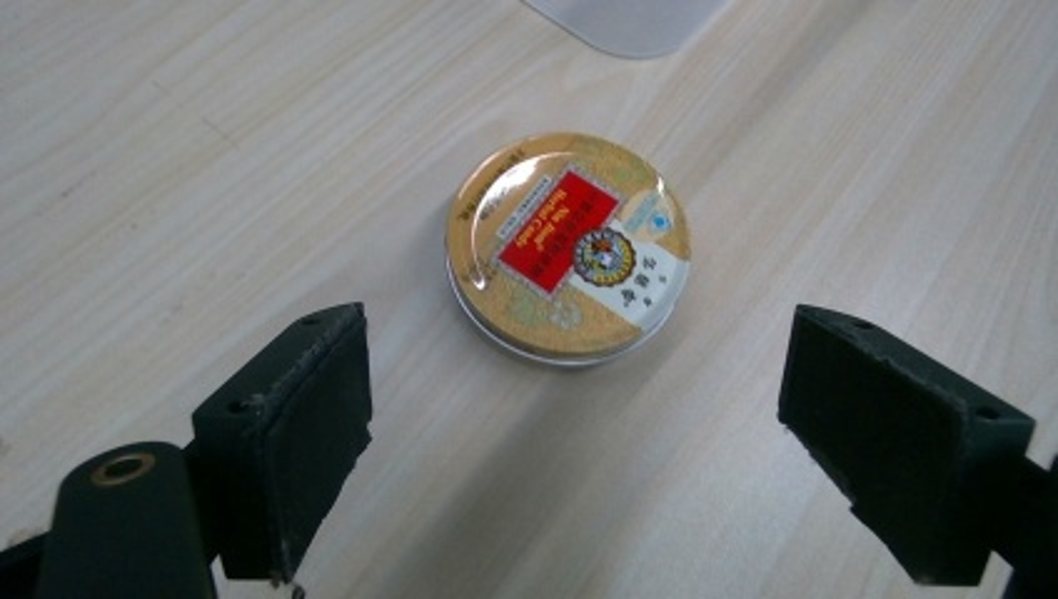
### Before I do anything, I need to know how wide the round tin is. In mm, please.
69

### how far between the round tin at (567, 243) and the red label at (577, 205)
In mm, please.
13

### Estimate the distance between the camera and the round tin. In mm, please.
153

